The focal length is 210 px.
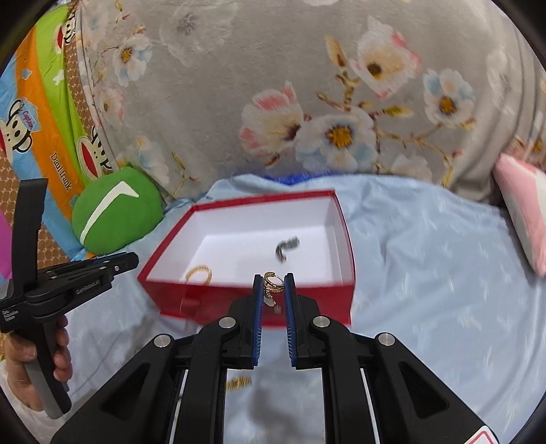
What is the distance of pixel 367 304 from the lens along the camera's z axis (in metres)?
0.28

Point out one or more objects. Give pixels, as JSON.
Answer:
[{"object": "gold hoop earring", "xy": [273, 282]}]

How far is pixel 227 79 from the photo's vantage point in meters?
0.40

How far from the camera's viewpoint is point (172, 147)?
554mm

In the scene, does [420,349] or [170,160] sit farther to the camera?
[170,160]

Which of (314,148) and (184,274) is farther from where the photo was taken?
(314,148)

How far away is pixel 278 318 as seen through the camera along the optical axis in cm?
27.3

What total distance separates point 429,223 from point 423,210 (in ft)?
0.12

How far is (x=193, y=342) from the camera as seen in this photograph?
61mm

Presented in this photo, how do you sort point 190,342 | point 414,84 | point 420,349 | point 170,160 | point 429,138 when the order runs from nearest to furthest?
point 190,342 < point 420,349 < point 414,84 < point 429,138 < point 170,160

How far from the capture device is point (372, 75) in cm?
33.7

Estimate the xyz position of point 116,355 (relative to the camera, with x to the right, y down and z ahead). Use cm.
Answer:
(-28.1, 22.5, 24.6)

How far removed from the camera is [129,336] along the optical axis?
0.931 ft

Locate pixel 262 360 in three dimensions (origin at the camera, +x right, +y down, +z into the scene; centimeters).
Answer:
(-1.5, 17.3, 24.2)

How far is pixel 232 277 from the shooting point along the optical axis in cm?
38.1

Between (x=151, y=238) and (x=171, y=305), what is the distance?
32.7cm

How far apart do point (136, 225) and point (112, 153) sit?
32.4 cm

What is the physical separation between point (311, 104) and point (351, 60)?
15.0cm
